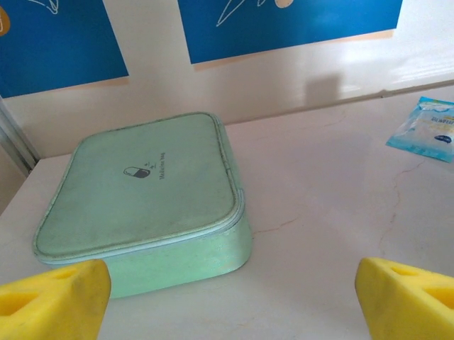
I'm curious how wide the mint green case is.
(1) 22.6cm
(2) 88.5cm
(3) 44.7cm
(1)
Now determine: the blue packet or the mint green case, which is farther from the camera?
(1) the mint green case
(2) the blue packet
(2)
Next, the distance between the mint green case at [142, 191] and the blue packet at [425, 131].
(1) 23.9cm
(2) 46.9cm
(3) 92.0cm
(4) 12.2cm
(2)
